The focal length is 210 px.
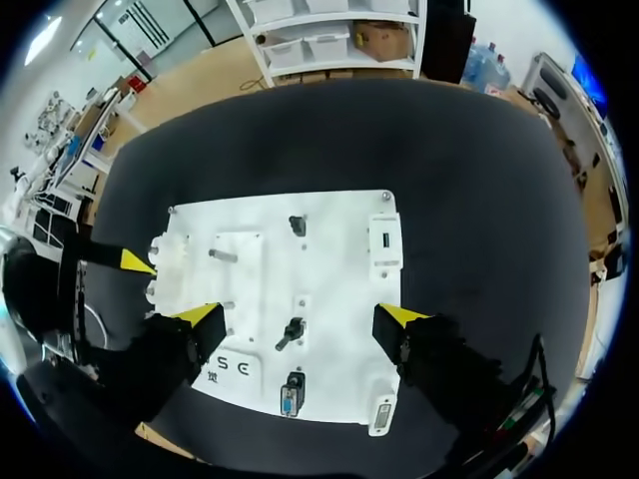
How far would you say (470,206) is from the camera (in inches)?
7.30

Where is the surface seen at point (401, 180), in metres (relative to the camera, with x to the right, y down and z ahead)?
(0.102, -0.059, 0.211)

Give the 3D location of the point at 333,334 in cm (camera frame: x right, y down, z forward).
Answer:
(2.4, 9.4, 18.0)

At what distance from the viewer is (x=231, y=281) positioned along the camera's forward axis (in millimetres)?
211

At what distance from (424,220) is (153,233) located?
0.37 metres

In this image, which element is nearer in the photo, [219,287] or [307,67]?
[219,287]

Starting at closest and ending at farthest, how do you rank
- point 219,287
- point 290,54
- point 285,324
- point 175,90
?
point 285,324 < point 219,287 < point 290,54 < point 175,90

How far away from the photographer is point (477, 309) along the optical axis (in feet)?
0.51

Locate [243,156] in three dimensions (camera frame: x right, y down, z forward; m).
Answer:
(-0.088, -0.105, 0.264)

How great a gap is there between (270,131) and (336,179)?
0.13 metres

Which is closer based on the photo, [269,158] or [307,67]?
[269,158]

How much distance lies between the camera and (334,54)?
3.338ft

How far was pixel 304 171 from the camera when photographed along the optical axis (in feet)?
0.78

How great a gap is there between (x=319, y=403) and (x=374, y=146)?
11.54 inches

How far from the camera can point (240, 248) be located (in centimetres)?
21.8

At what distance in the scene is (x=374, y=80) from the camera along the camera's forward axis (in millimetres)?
263

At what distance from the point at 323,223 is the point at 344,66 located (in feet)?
4.66

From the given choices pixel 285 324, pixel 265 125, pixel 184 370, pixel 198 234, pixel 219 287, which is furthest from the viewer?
pixel 265 125

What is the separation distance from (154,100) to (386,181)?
10.028ft

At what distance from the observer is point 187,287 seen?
0.22 metres

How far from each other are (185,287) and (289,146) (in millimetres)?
220

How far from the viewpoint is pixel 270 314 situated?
0.647 feet
